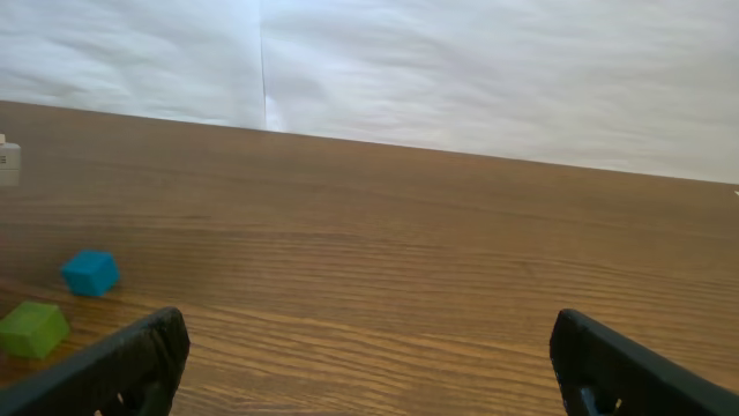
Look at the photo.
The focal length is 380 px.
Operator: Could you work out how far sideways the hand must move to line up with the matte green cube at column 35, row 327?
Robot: About 228 millimeters to the left.
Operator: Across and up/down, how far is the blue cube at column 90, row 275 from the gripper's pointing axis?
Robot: Shift 229 millimeters to the left and 117 millimeters down.
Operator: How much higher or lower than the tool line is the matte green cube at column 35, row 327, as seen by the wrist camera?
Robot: Offset is 116 millimeters down.
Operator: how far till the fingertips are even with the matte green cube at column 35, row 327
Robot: About 110 millimeters, forward only.
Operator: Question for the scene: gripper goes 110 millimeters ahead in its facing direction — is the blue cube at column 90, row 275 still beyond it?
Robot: Yes.
